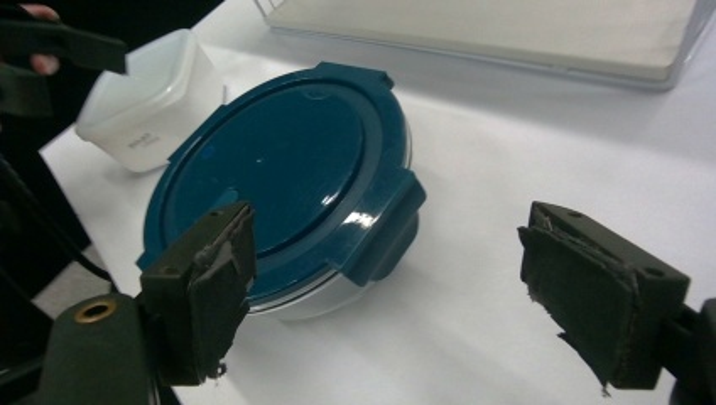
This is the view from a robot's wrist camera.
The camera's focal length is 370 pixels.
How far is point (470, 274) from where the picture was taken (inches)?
7.4in
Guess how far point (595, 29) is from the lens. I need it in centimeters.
22.9cm
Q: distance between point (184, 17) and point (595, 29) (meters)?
0.868m
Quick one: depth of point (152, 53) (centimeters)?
34.6cm
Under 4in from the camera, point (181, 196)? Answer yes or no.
no
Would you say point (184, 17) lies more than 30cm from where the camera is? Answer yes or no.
yes
